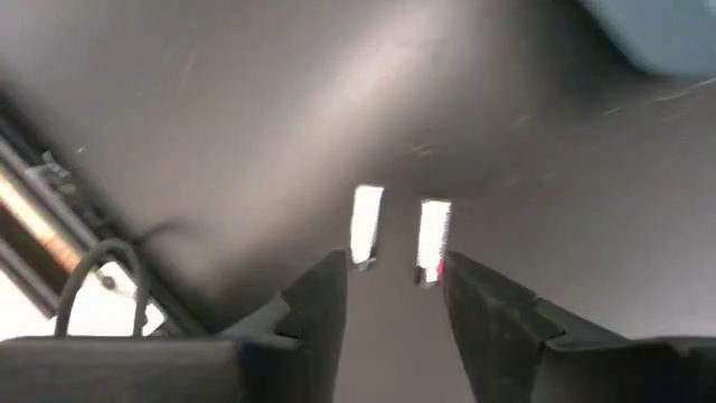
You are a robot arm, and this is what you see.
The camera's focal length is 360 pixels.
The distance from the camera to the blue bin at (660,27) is 16.7 cm.
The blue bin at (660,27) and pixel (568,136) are 5.9 cm apart.
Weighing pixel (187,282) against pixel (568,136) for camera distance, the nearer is pixel (568,136).
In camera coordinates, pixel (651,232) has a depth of 19.5 cm.
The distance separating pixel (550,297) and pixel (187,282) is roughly 22.8 cm.
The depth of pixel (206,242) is 23.3 cm.
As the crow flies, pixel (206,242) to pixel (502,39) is 21.0 cm.
